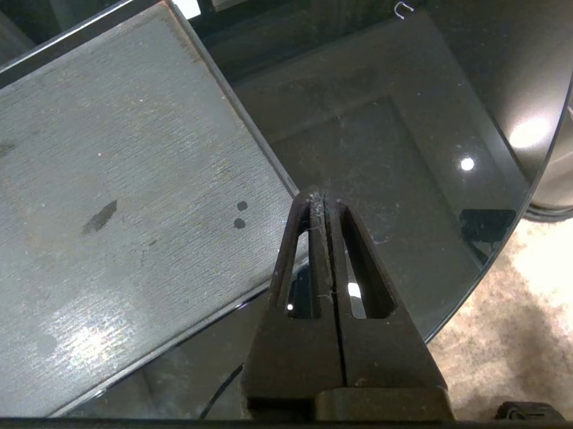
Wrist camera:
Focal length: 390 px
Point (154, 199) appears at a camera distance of 28 cm.
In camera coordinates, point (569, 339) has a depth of 66 cm.
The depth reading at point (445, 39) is 30 cm.
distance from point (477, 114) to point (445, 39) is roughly 7 cm
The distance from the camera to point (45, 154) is 29 cm.
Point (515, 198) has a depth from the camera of 27 cm.
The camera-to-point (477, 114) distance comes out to 29 cm.
